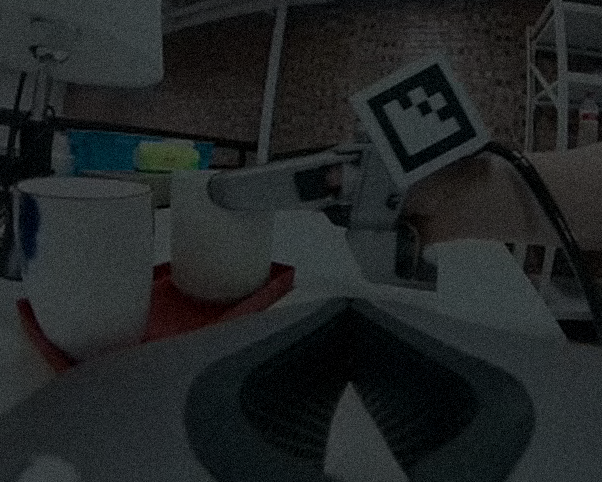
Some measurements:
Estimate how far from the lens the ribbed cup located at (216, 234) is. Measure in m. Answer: Depth: 0.22 metres.
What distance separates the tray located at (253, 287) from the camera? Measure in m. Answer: 0.25 metres, roughly.
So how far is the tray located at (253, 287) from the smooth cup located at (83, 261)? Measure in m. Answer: The distance is about 0.14 metres.
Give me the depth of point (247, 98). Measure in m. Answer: Roughly 2.69 metres.
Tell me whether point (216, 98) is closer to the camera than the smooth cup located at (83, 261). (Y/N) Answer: N.
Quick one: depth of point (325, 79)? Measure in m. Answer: Looks like 2.23 metres.
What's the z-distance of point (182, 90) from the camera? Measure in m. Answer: It's roughly 3.13 metres from the lens.
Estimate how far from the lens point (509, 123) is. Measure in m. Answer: About 1.63 metres from the camera.
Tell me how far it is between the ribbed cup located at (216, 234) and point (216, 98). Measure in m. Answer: Estimated: 3.20 metres.
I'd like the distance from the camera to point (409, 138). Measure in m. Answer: Maybe 0.15 metres.
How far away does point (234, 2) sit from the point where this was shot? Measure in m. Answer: It's 2.49 metres away.
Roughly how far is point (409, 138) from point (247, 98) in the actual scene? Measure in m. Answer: Just about 2.96 metres.
